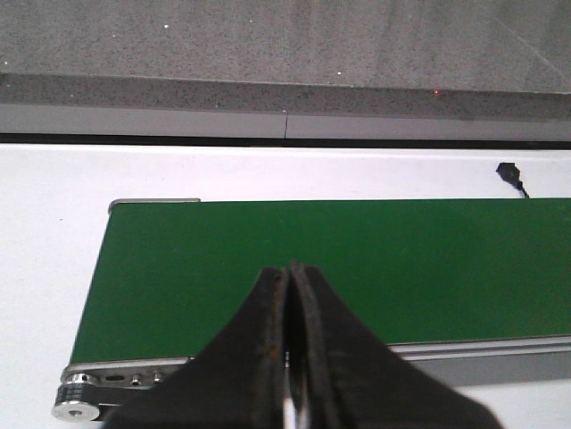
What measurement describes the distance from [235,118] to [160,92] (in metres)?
0.096

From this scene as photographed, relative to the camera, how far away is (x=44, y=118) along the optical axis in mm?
539

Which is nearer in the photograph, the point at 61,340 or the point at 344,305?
the point at 344,305

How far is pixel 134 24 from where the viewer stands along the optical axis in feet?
2.001

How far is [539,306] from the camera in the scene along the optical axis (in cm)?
34.6

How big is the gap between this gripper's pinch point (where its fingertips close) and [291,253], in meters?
0.251

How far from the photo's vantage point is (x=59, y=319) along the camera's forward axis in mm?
379

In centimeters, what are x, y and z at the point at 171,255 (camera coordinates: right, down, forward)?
(-9.3, 4.7, 35.6)

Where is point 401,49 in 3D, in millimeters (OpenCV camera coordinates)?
(163, -208, 629)

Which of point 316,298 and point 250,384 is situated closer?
point 250,384

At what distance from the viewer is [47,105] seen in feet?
1.724

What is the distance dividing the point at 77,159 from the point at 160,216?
217mm

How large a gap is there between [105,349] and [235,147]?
1.112 feet

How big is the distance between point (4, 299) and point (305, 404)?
1.301ft

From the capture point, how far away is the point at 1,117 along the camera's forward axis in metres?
0.533

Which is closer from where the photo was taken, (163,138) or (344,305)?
(344,305)

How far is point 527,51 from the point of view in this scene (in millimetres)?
664

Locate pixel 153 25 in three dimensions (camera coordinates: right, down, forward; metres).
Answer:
(-0.183, -0.236, 0.613)

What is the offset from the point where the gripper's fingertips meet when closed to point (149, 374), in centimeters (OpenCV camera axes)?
(-8.8, 8.2, 17.1)

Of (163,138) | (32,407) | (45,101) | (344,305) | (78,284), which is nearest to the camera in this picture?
(344,305)

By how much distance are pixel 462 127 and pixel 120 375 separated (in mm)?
509

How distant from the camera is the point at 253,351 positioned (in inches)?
2.83

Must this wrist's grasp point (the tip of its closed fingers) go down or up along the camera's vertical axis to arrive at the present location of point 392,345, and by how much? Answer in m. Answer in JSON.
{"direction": "down", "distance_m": 0.072}

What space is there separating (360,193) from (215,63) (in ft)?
0.788

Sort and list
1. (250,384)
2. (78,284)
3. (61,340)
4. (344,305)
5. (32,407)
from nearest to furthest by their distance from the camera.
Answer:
(250,384) < (344,305) < (32,407) < (61,340) < (78,284)

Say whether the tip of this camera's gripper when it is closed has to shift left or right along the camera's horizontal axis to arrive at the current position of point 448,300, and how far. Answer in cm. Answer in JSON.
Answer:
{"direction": "right", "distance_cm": 12.6}

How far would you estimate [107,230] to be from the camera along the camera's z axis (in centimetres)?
36.9
